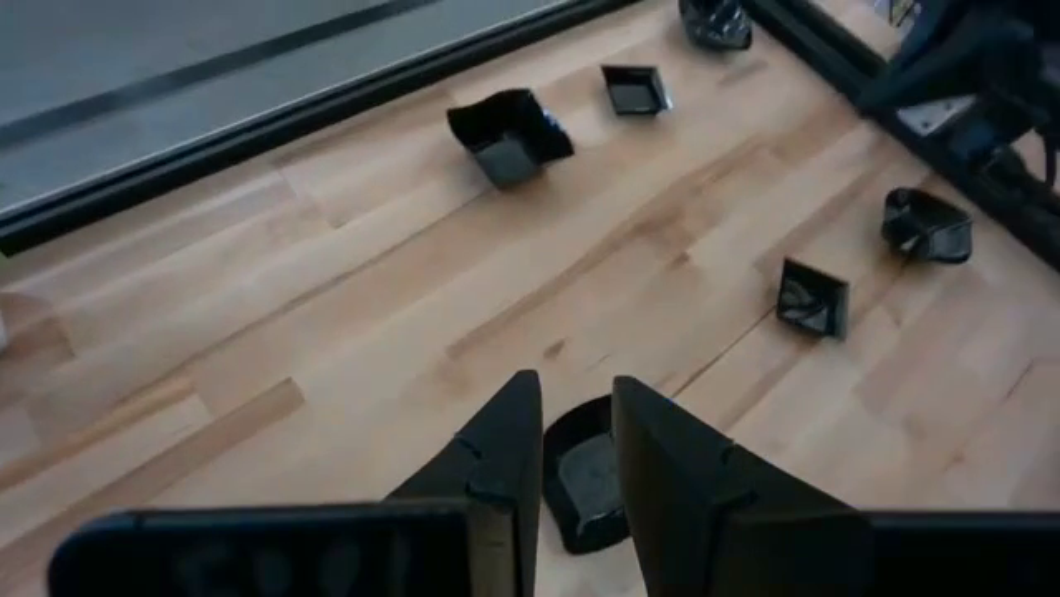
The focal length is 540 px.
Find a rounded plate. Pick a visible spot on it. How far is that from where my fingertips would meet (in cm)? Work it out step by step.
Where the fingertips would meet: at (584, 397), depth ≈ 11.0 cm
Rounded plate: at (578, 488), depth ≈ 35.8 cm
Ahead = object depth - fingertip depth = 35.8 - 11.0 = 24.8 cm
Right of the fingertips ≈ 1.9 cm
Down from the fingertips ≈ 10.4 cm
Total distance = sqrt(ahead^2 + right^2 + down^2) = sqrt(24.8^2 + 1.9^2 + 10.4^2) = 27.0 cm
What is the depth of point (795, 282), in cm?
45.8
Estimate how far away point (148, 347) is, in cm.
35.9
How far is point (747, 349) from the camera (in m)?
0.437
